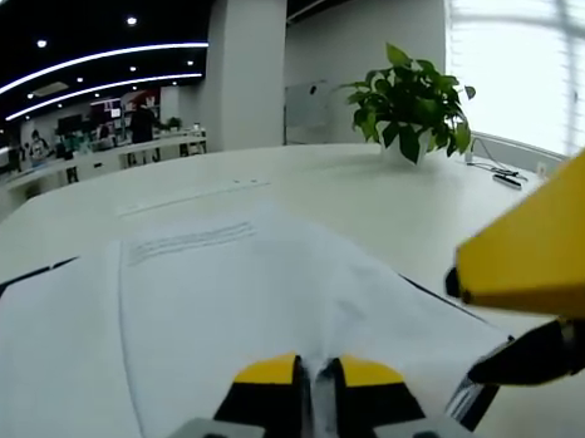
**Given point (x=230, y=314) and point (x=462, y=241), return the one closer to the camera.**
Point (x=230, y=314).

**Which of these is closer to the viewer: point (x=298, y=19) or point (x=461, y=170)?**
Point (x=461, y=170).

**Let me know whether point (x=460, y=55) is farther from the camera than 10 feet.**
No.

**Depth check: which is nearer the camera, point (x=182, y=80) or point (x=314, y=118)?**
Point (x=314, y=118).

